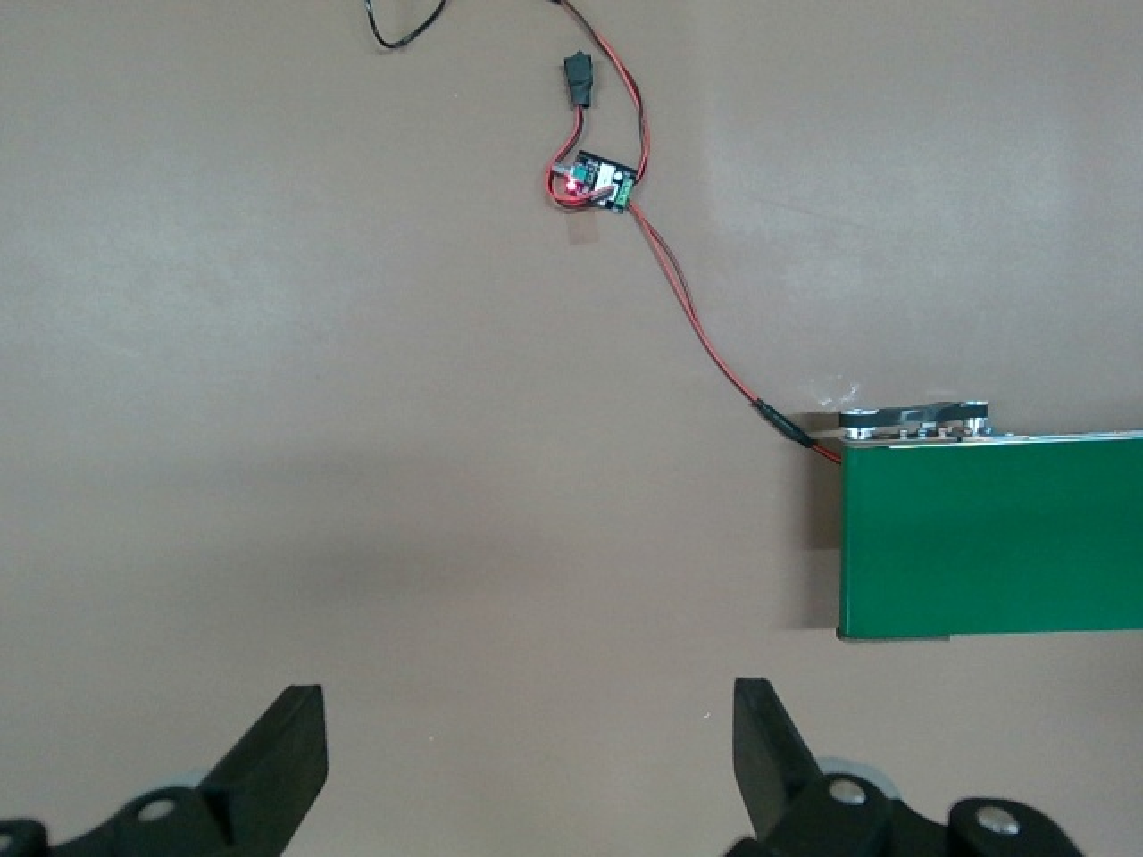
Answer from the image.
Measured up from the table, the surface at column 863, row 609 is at 7 cm.
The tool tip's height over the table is 42 cm.
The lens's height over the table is 57 cm.
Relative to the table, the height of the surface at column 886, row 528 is 7 cm.
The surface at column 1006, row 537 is 7 cm above the table.
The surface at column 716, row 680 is 0 cm above the table.
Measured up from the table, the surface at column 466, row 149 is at 0 cm.
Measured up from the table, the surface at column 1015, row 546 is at 7 cm.
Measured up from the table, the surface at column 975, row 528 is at 7 cm.
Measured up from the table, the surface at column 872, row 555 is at 7 cm.
